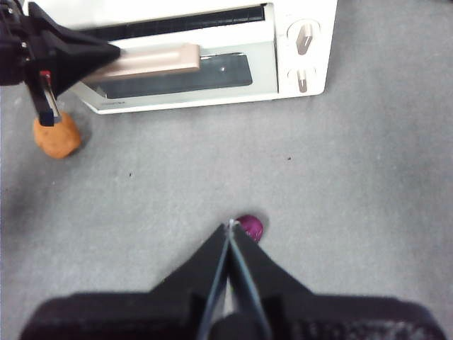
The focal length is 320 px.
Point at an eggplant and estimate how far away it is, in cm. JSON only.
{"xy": [250, 226], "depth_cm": 39.9}
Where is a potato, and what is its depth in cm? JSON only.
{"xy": [56, 136], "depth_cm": 49.5}
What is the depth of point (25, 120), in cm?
57.4
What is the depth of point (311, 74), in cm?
42.5
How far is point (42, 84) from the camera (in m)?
0.308
